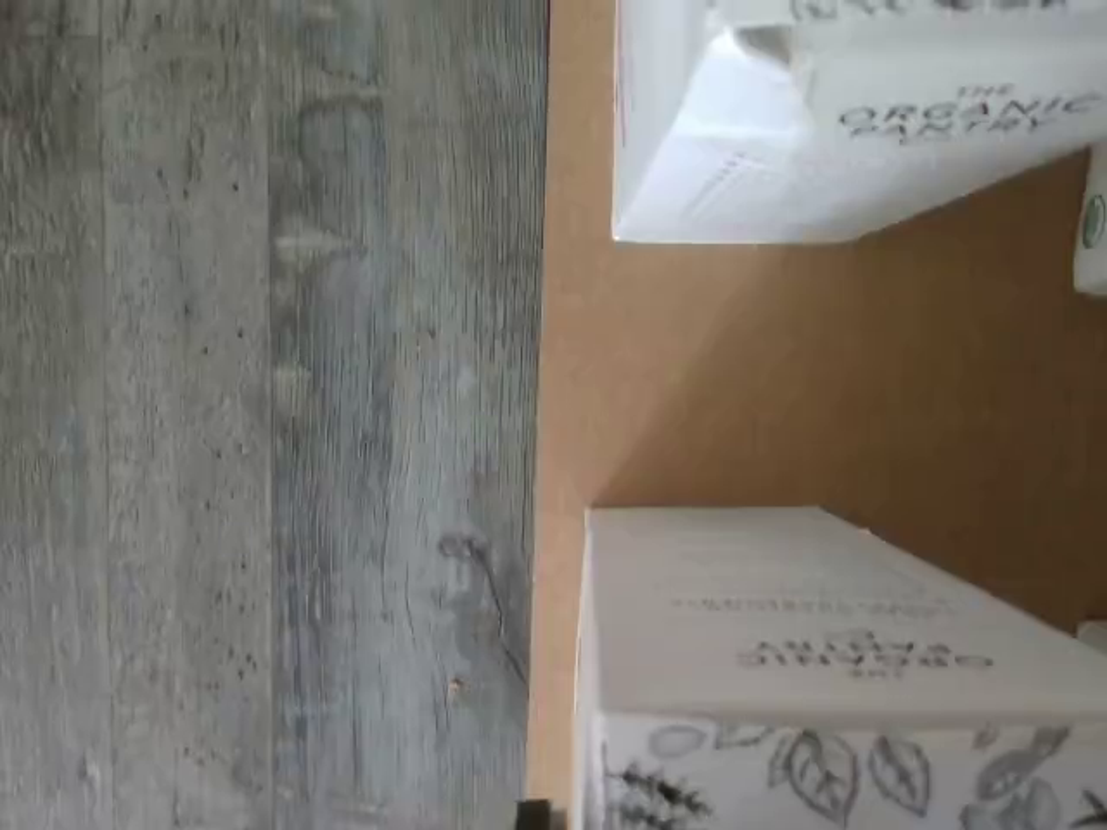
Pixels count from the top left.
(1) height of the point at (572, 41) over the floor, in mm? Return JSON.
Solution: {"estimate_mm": 70}
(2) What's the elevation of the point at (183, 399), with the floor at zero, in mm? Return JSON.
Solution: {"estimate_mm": 0}
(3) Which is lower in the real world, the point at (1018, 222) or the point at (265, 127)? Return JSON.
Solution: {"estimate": "point at (265, 127)"}
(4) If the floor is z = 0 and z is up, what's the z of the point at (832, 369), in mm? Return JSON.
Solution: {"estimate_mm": 74}
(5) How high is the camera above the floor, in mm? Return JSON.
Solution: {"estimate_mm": 361}
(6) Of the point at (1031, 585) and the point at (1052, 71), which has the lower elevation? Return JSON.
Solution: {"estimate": "point at (1031, 585)"}
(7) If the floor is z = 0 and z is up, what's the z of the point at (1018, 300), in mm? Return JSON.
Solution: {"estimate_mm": 77}
